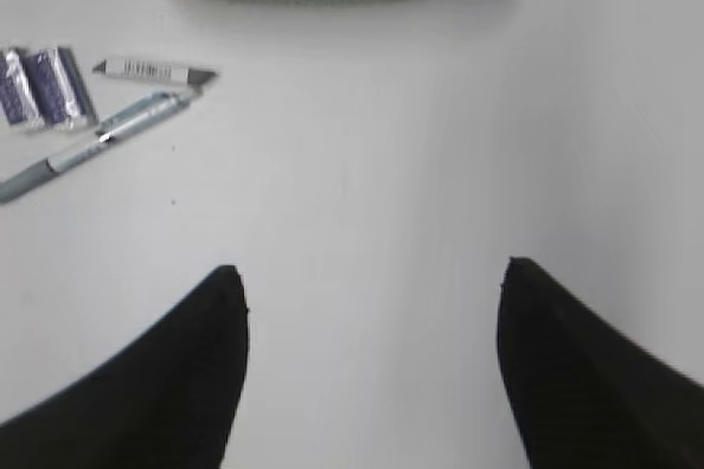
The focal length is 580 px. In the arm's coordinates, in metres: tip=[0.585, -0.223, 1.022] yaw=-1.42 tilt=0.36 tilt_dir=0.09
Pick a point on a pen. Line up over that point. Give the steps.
Pen: pixel (95, 145)
Where the gripper would land: (358, 202)
Error right in the picture ≈ -0.152 m
Error up in the picture ≈ 0.035 m
Picture right, in the arm's axes = (cos(yaw), sin(yaw)) = (cos(-1.42), sin(-1.42)) = (0.150, -0.989)
Picture up, in the arm's axes = (-sin(yaw), cos(yaw)) = (0.989, 0.150)
Move = error right × picture right + error up × picture up = -0.152 × (0.150, -0.989) + 0.035 × (0.989, 0.150) = (0.012, 0.156) m
New position = tip + move = (0.585, -0.223) + (0.012, 0.156) = (0.597, -0.067) m
Distance to move = √(0.012² + 0.156²) = 0.156 m
Already lined up (within 0.02 m)? 0.156 ≥ 0.02, so no
